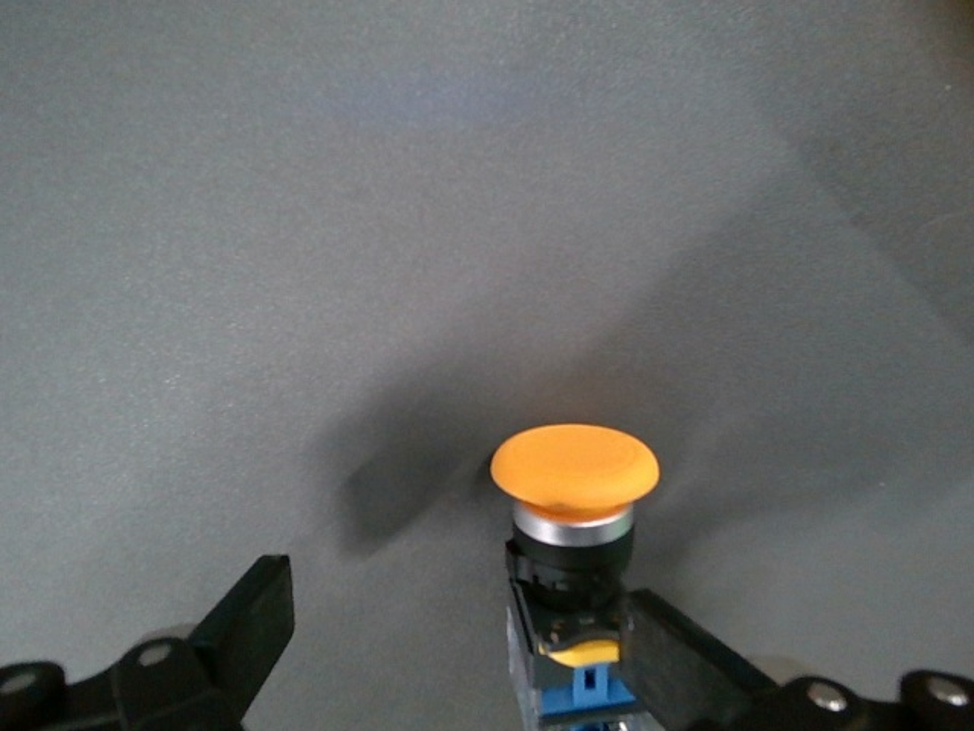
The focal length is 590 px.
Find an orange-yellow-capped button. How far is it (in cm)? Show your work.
Position in the image: (572, 471)
Edge pixels: (492, 472), (658, 472)
Size in the image = 658 − 492 = 166 px
Real size ≈ 3.7 cm
Depth = focal length × real size / size in the image = 590 × 3.7 / 166 = 13.2 cm
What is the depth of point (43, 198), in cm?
13.4
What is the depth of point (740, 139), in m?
0.134
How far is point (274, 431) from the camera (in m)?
0.150
